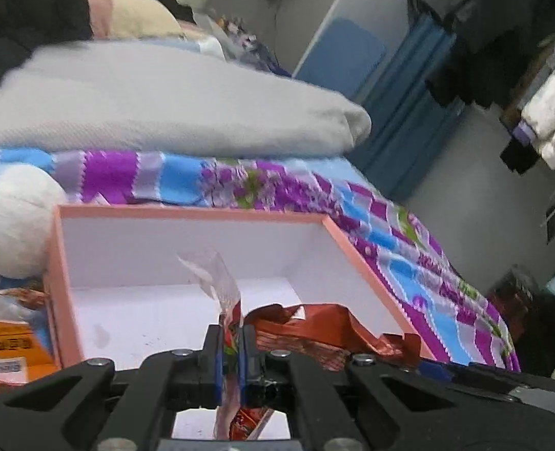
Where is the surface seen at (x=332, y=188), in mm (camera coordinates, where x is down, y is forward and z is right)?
(-76, 775, 112)

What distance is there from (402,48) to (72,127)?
89.97 inches

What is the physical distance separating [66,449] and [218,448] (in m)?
0.027

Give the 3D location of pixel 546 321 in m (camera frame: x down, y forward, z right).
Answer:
(0.413, 1.415, 1.258)

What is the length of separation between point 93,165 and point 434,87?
141.0 centimetres

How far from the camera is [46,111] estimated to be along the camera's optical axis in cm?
46.4

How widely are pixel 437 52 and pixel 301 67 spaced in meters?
0.901

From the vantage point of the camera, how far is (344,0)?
1692mm

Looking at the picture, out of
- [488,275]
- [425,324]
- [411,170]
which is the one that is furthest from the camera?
[411,170]

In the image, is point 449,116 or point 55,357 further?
point 449,116

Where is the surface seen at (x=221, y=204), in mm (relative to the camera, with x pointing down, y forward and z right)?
(-33, 593, -87)

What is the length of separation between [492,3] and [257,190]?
4.015 feet

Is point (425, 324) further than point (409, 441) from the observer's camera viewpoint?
Yes

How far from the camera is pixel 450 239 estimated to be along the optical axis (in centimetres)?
228.6

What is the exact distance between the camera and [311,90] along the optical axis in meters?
1.070

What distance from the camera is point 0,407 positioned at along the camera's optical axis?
0.057 meters

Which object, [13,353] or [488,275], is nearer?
[13,353]

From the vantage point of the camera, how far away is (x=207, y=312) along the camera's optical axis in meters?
0.432

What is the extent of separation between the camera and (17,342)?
0.246 meters

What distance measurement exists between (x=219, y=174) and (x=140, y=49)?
463 mm

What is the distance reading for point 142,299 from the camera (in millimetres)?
397

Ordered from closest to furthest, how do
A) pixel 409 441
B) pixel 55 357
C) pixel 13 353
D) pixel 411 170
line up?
pixel 409 441 → pixel 13 353 → pixel 55 357 → pixel 411 170

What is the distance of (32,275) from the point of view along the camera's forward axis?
31.2cm
